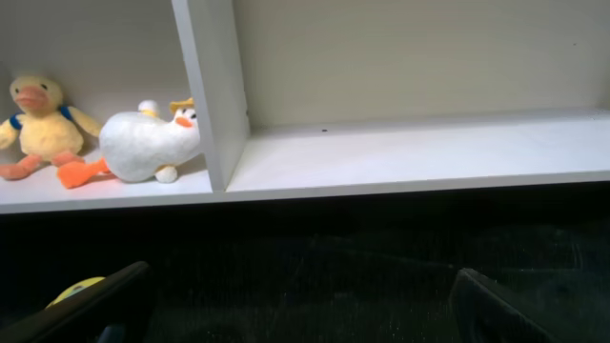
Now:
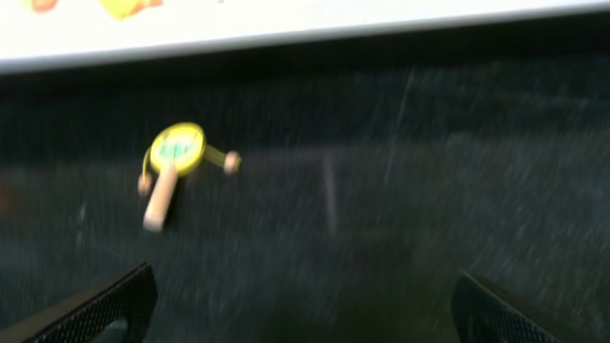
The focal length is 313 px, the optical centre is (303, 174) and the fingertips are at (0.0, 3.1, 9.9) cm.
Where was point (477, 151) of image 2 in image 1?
[355, 311]
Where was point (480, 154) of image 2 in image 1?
[357, 313]
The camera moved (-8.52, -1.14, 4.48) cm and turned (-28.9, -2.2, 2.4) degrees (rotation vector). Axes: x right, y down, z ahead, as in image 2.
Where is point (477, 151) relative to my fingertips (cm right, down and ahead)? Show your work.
Match in image 1: (355, 311)
Lens distortion: small
Corrected for the turn = (355, 311) rotated by (28.9, 2.2, -2.4) degrees = (365, 143)
Parallax in x = 365 - 477 = -112 px
Pixels from centre = 365 - 303 = 62 px
Depth = (focal length * move right - pixels from centre * move ahead) / parallax = (313 * (-8.52) - 62 * 4.48) / (-112) = (-2666.76 - 277.76) / (-112) = -2944.52 / (-112) = 26.3 cm
Right of the camera ≈ 14.8 cm
Down from the camera ≈ -1.9 cm
Offset = (right, down, depth) - fingertips = (14.8, -1.9, 26.3) - (0.0, 3.1, 9.9) = (14.8, -5.0, 16.4) cm
Between the fingers? no
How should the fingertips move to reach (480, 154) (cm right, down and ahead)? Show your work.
Match in image 1: (357, 313)
Lens distortion: small
Corrected for the turn = (357, 313) rotated by (28.9, 2.2, -2.4) degrees = (367, 145)
Parallax in x = 367 - 480 = -113 px
Pixels from centre = 367 - 303 = 64 px
Depth = (focal length * move right - pixels from centre * move ahead) / parallax = (313 * (-8.52) - 64 * 4.48) / (-113) = (-2666.76 - 286.72) / (-113) = -2953.48 / (-113) = 26.1 cm
Right of the camera ≈ 14.9 cm
Down from the camera ≈ -1.7 cm
Offset = (right, down, depth) - fingertips = (14.9, -1.7, 26.1) - (0.0, 3.1, 9.9) = (14.9, -4.8, 16.2) cm
Between the fingers? no
